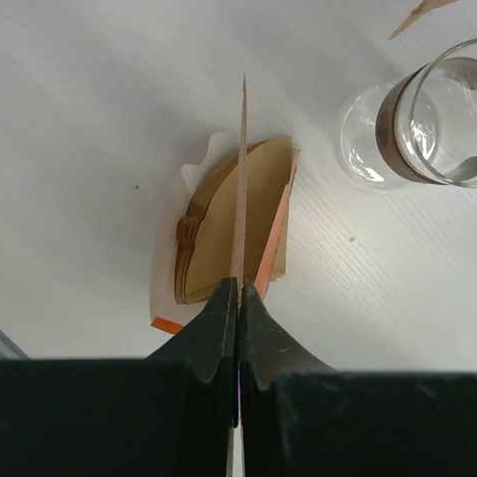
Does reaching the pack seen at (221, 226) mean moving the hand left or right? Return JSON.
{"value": "left"}
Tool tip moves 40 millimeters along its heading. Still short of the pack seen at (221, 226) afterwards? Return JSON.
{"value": true}
